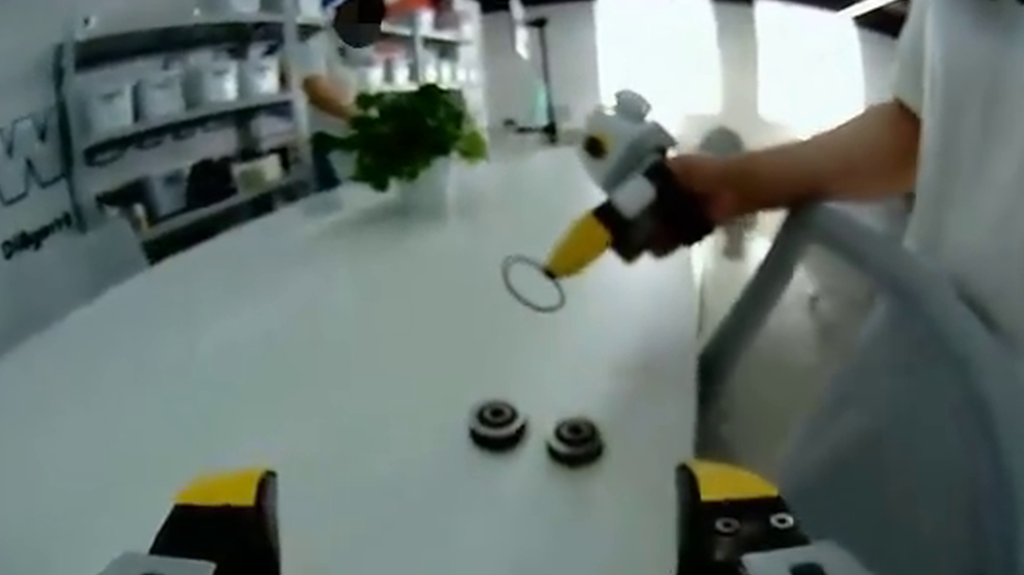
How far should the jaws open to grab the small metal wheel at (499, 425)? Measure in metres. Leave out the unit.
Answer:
0.042
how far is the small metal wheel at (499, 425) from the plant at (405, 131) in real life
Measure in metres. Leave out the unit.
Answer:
0.721
